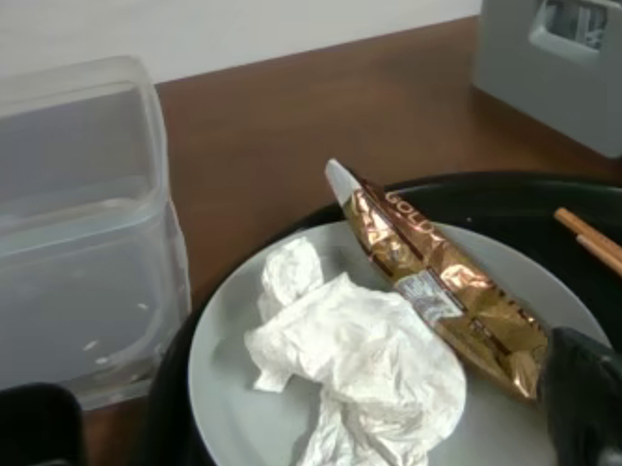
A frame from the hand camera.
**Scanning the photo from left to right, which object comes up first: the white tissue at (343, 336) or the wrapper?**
the white tissue

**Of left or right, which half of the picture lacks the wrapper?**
left

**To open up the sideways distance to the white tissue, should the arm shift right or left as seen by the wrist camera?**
left

